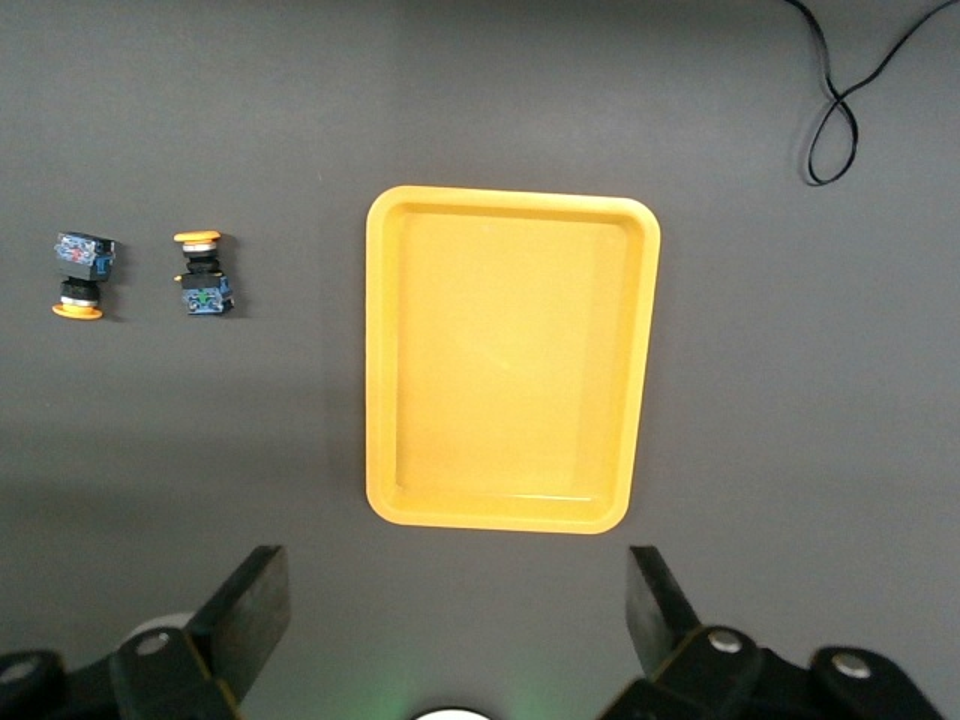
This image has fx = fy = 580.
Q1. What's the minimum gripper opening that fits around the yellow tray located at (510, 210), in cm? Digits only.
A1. 26.4

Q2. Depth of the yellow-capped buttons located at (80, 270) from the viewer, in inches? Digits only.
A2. 21.3

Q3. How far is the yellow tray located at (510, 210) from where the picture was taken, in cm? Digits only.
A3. 53.4

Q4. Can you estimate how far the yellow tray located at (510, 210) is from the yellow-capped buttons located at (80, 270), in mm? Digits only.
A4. 408

